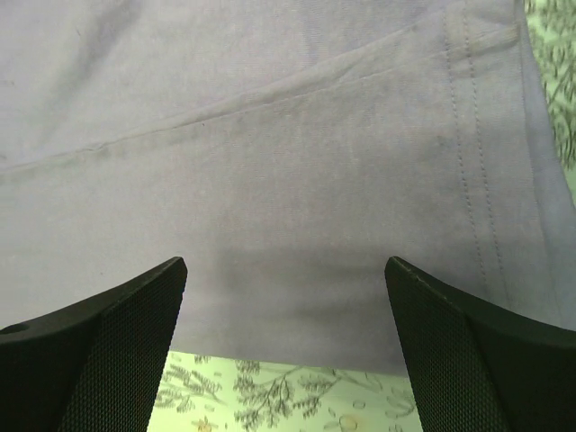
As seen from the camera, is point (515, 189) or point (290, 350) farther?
point (290, 350)

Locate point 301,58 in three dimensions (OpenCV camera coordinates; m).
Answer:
(0.006, -0.067, 0.147)

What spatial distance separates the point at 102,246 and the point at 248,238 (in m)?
0.102

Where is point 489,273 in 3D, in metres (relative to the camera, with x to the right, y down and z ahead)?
(0.080, 0.021, 0.139)

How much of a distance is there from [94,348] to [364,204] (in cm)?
11.1

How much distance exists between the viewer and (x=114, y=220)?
206 mm

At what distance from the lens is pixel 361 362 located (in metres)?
0.170

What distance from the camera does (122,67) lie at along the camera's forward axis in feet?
0.590

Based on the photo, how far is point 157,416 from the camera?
0.767ft

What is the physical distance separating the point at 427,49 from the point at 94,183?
0.610ft

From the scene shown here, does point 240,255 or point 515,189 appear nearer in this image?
point 515,189

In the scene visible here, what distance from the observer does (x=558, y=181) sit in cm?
12.4

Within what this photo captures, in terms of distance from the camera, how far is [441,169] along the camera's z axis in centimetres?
13.7

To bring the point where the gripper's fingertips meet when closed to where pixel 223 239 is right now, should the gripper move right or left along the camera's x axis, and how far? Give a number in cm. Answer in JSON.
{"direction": "left", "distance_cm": 3.2}

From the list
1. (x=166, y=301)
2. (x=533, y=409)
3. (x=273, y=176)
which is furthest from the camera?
(x=273, y=176)

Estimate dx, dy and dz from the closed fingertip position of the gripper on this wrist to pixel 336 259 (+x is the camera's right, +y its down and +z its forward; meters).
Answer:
(0.023, -0.001, 0.013)

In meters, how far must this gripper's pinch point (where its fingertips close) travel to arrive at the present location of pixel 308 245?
0.021

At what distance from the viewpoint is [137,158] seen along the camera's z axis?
0.190m

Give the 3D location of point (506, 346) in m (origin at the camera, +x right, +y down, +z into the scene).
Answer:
(0.042, 0.024, 0.067)

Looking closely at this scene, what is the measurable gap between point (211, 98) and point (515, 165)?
13.0 cm

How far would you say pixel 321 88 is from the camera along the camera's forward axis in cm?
14.7

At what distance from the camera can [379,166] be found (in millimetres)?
146

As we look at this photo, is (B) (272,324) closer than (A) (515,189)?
No

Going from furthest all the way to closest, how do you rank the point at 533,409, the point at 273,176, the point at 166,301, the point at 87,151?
1. the point at 87,151
2. the point at 273,176
3. the point at 166,301
4. the point at 533,409

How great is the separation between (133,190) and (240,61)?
0.093 m

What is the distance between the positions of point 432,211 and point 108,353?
12.2 cm

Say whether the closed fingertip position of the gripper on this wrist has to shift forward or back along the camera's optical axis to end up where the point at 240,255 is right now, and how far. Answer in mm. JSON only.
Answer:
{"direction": "forward", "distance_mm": 31}
